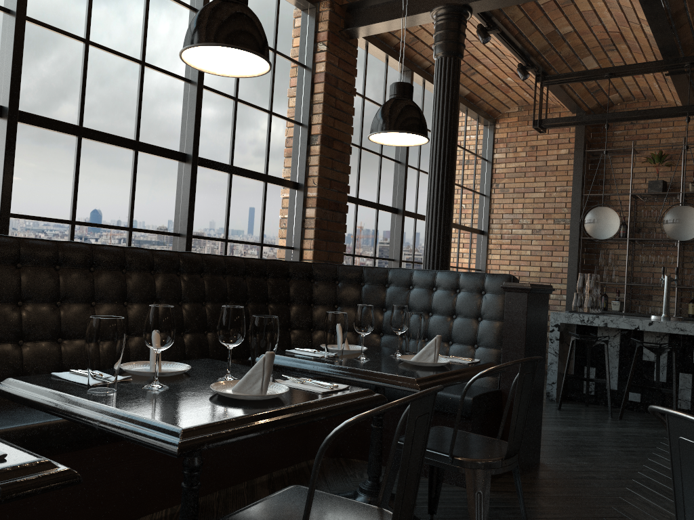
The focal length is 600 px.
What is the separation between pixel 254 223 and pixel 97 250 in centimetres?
182

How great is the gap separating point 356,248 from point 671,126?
4.70m

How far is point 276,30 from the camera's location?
4885 mm

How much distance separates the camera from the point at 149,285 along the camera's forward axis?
3.27 meters

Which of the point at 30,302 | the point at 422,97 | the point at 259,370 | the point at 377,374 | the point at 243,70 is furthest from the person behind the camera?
the point at 422,97

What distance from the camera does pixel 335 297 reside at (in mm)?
4253

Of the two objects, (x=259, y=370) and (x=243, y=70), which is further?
(x=243, y=70)

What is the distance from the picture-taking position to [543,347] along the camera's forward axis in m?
3.88

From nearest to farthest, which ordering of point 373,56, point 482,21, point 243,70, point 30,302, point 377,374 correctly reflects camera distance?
point 243,70, point 377,374, point 30,302, point 482,21, point 373,56

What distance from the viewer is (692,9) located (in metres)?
5.14

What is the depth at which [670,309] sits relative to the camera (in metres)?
7.56

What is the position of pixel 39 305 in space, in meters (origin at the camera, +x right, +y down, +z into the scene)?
(-1.41, 0.21, 2.76)

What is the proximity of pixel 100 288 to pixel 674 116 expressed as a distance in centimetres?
558

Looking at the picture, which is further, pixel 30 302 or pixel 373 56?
pixel 373 56

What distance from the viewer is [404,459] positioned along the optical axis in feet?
4.75

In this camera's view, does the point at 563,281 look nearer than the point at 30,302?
No

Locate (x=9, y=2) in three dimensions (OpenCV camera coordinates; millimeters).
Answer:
(-1792, -1368, 3188)

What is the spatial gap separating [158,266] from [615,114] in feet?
16.2

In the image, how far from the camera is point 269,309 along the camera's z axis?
4023 millimetres

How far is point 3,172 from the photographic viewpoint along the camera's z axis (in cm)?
312

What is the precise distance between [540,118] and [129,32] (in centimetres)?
461

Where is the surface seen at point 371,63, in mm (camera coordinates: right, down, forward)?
(250, -1983, 6075)

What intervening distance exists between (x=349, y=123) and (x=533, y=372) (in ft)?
11.7
